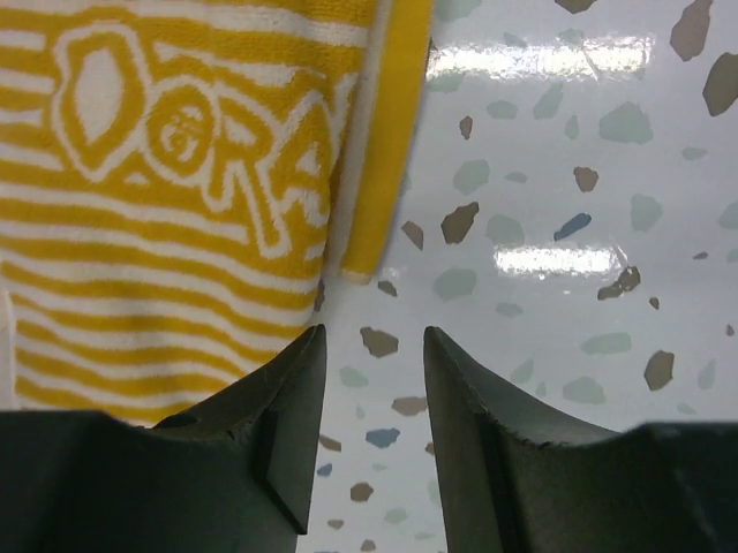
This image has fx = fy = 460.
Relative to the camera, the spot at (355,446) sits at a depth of 244 millimetres.
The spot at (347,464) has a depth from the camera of 249 millimetres.
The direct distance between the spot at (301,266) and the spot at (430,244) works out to 57 millimetres.
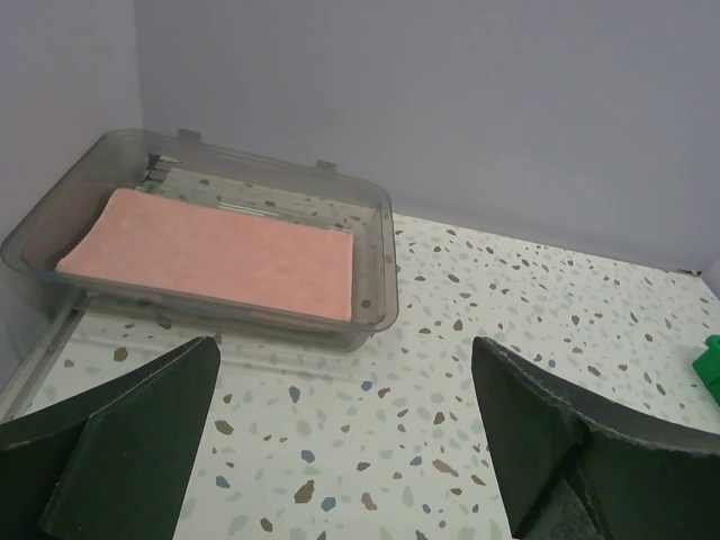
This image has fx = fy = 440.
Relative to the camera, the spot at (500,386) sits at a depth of 119 millimetres.
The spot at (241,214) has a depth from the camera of 658 millimetres.
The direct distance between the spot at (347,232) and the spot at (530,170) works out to 358 millimetres.
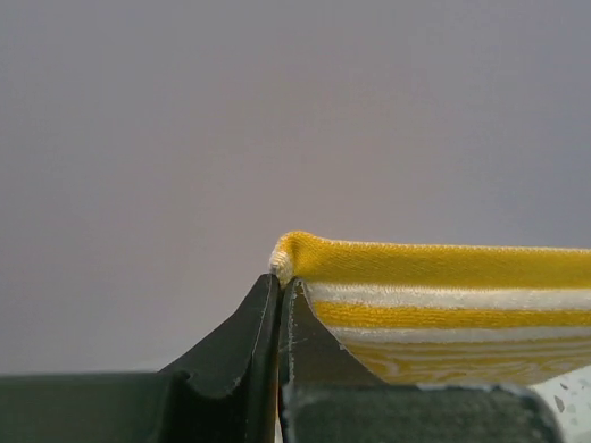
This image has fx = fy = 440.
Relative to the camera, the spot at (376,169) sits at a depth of 559 millimetres.
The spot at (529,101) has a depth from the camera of 540 millimetres.
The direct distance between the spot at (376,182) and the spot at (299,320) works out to 486 millimetres.
